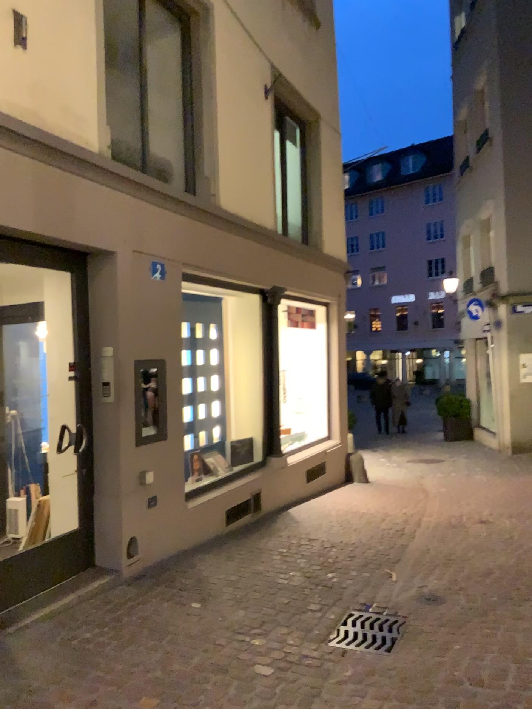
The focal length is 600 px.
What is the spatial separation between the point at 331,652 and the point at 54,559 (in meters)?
1.98

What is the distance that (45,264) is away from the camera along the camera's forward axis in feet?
13.3

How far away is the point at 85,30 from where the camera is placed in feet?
13.4

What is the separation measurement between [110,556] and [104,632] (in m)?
0.97

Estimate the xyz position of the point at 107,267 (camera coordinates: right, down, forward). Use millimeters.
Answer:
(-1148, -630, 4327)

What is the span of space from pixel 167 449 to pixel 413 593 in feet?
7.07

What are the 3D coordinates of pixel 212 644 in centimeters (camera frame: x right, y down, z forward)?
(-29, 158, 328)

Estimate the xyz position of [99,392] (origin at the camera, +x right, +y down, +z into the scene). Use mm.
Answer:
(-1216, 275, 4361)

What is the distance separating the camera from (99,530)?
4.39 metres

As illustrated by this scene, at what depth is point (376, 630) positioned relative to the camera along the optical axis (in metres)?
3.51

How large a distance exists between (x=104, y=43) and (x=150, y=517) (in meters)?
3.53

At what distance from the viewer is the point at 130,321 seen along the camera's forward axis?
4594 millimetres

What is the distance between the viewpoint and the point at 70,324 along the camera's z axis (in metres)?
4.62

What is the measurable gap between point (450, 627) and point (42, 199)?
3575mm

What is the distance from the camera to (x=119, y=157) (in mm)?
4334

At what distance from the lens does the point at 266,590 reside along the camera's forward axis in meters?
4.20

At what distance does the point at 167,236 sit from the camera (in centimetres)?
487

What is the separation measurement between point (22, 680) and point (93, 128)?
11.1ft
